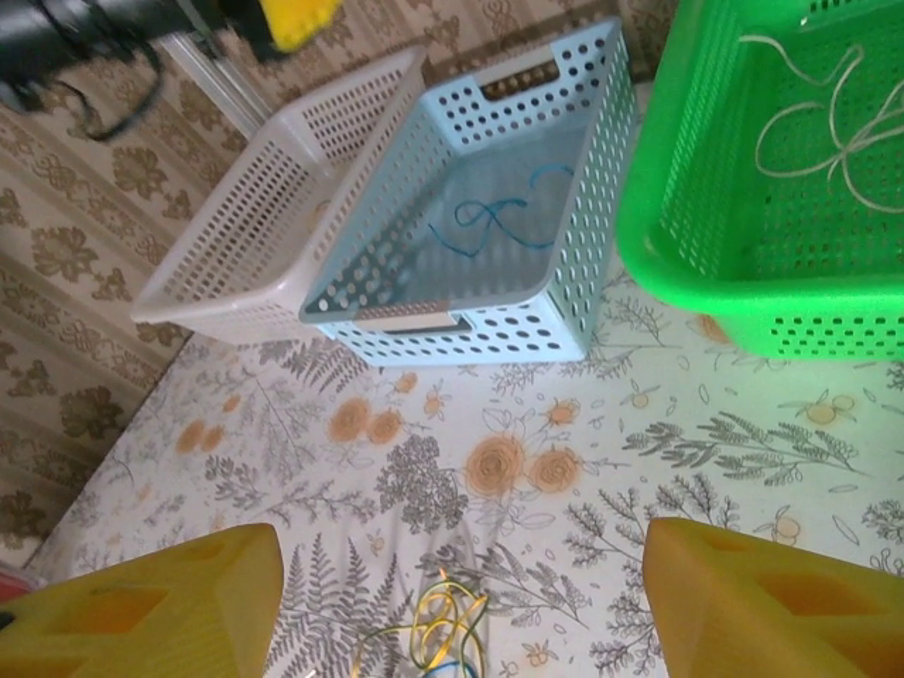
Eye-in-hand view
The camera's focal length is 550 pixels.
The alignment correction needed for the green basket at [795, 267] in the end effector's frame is 19.7 cm right and 2.4 cm down.
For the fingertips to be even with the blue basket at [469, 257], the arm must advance 39.9 cm.
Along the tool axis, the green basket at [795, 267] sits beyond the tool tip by 23.2 cm.
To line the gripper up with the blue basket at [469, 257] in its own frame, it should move 1.4 cm right and 6.9 cm down.
